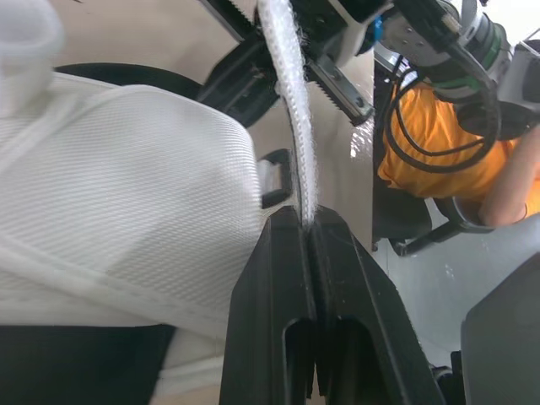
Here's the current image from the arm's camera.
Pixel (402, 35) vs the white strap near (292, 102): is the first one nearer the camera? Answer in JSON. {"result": false}
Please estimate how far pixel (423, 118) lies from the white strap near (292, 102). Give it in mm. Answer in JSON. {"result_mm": 886}
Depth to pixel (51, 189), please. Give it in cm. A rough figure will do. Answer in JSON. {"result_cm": 8}
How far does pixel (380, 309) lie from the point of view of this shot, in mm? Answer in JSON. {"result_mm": 58}
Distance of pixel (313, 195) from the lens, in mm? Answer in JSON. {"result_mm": 86}
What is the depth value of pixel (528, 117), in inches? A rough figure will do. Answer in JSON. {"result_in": 11}
